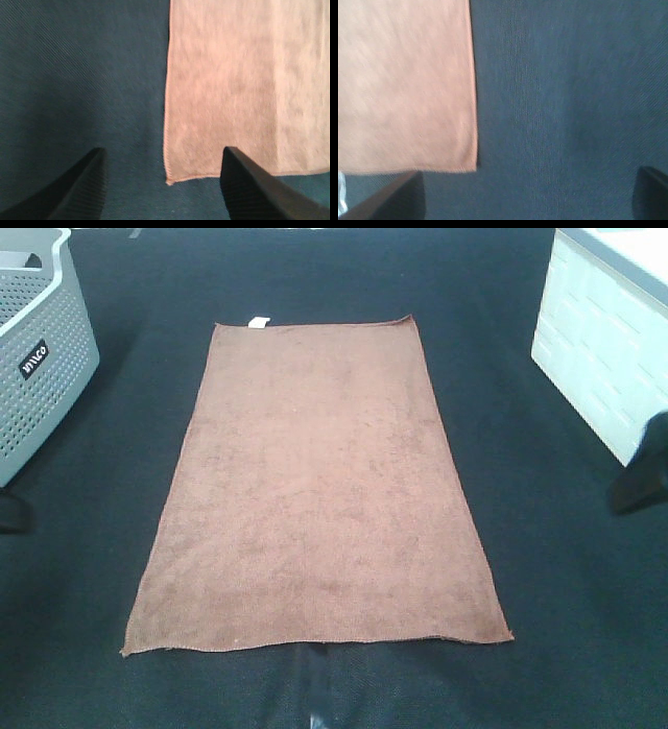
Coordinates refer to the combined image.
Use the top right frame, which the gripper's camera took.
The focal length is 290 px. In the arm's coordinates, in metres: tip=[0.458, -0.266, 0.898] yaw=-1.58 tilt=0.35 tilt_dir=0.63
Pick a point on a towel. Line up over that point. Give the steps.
Towel: pixel (403, 77)
Going straight down, the gripper lands at: (559, 135)
Offset right in the image ~ -0.161 m
Offset up in the image ~ 0.052 m
Image right, in the arm's axes = (cos(yaw), sin(yaw)) = (cos(-1.58), sin(-1.58)) = (-0.009, -1.000)
Image up, in the arm's axes = (-sin(yaw), cos(yaw)) = (1.000, -0.009)
Move = offset right * image right + offset up * image up = -0.161 * (-0.009, -1.000) + 0.052 * (1.000, -0.009) = (0.053, 0.161) m
Target = tip + move = (0.458, -0.266) + (0.053, 0.161) = (0.511, -0.105) m
Length of the move = sqrt(0.053**2 + 0.161**2) = 0.169 m
Lined up already (within 0.02 m)? 0.169 >= 0.02, so no
